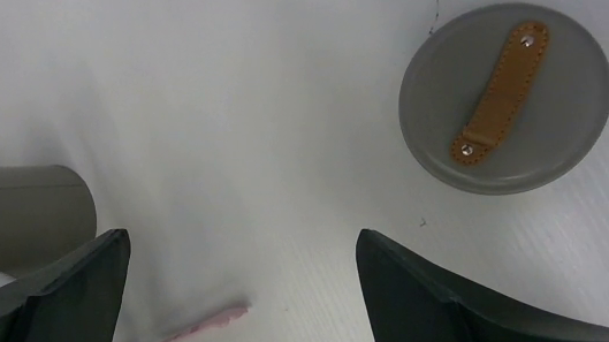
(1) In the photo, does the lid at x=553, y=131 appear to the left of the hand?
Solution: Nope.
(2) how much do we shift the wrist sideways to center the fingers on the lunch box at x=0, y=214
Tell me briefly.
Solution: I'd say 18.6 cm to the left.
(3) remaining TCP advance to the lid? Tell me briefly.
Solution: The lid is 9.4 cm ahead.
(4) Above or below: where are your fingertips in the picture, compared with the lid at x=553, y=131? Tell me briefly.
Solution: In the picture, the fingertips are below the lid at x=553, y=131.
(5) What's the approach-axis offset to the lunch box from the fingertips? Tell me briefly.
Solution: Estimated 12.2 cm.
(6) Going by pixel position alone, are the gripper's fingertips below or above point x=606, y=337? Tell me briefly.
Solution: The gripper's fingertips appear above point x=606, y=337 in the photo.
